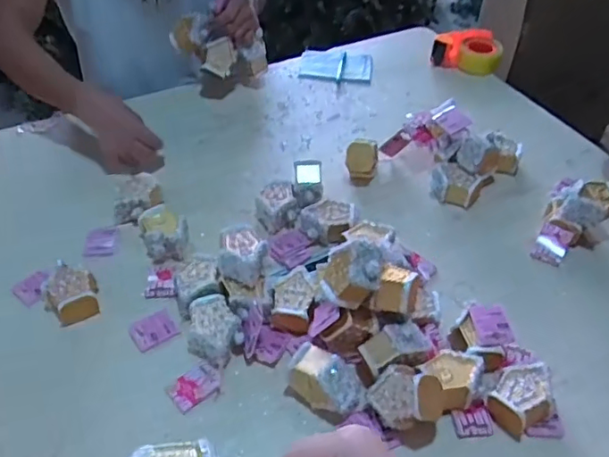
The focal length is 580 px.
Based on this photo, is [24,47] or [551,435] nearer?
[551,435]

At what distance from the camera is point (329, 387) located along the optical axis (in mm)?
669

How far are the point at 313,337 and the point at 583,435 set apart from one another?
345 millimetres

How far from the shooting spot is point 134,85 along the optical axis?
1219 millimetres

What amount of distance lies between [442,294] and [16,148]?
0.82 meters

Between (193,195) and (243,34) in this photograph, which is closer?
(193,195)

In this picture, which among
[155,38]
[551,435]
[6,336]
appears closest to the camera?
[551,435]

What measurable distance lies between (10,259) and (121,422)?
1.221 ft

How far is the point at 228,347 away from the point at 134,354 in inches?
5.17

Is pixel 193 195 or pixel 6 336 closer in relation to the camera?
pixel 6 336

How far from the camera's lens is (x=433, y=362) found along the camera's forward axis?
2.343 feet

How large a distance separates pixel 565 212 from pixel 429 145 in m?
0.26

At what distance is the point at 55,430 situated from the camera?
0.70 m

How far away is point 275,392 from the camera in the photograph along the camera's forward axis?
0.72 m

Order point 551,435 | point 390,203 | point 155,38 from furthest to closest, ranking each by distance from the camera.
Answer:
point 155,38, point 390,203, point 551,435

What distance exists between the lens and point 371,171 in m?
1.01

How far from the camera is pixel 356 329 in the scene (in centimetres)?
73.3

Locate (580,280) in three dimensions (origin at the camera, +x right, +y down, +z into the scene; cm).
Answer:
(41.1, 7.8, 85.9)

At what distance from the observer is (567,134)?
3.591 ft

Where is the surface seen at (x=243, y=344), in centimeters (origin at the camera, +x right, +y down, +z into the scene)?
(-8.0, 15.1, 75.3)

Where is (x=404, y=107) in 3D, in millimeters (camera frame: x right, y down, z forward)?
(207, -249, 1188)

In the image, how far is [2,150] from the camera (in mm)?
1086

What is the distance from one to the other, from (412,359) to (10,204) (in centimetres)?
78.5
